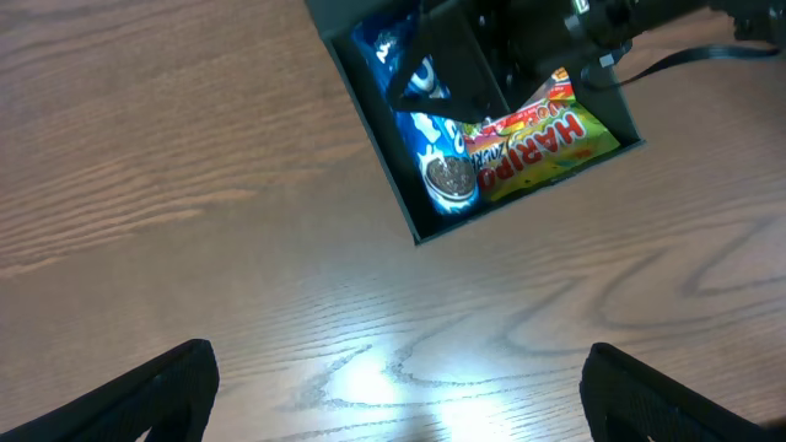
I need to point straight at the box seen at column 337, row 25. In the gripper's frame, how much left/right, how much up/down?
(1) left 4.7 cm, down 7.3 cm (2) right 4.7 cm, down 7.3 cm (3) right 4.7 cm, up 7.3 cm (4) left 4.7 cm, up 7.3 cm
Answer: (4)
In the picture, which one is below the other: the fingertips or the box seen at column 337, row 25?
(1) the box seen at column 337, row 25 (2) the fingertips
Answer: (2)
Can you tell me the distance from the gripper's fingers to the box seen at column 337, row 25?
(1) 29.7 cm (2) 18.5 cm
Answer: (1)
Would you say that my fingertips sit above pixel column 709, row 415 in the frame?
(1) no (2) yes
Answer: (2)
